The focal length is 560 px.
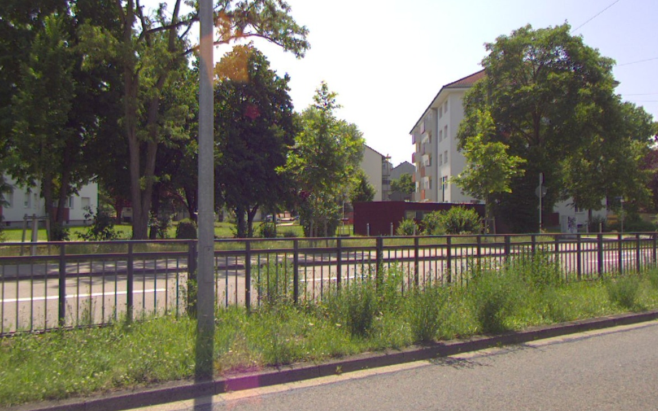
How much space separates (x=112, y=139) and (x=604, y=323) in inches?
789

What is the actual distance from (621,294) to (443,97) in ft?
188

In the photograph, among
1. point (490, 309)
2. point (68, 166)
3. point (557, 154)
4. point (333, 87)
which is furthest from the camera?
point (557, 154)

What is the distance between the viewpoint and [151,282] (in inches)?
398

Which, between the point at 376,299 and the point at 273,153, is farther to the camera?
the point at 273,153

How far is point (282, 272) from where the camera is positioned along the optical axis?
23.7 ft

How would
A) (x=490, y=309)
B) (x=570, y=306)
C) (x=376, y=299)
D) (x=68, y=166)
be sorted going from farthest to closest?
1. (x=68, y=166)
2. (x=570, y=306)
3. (x=376, y=299)
4. (x=490, y=309)

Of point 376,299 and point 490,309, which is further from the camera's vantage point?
point 376,299

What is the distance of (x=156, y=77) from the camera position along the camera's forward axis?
70.8 ft

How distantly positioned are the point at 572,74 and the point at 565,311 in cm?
3233

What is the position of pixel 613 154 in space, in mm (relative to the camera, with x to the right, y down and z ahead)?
(22120, -3867, 47301)

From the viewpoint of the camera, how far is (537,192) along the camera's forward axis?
36.9m

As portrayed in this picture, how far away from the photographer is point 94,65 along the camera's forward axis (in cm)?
2163

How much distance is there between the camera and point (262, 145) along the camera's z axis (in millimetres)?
27945

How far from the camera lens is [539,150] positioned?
40.6 metres

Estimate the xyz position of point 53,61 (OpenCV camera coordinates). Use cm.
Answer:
(-770, -387, 1467)

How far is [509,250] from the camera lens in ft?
34.0

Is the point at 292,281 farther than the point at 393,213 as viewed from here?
No

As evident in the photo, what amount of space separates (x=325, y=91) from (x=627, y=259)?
12154 mm

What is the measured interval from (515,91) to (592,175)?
46.4ft

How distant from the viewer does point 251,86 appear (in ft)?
92.2

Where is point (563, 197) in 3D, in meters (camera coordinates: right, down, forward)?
(19.57, -0.65, 50.17)

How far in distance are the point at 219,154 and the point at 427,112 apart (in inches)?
1957
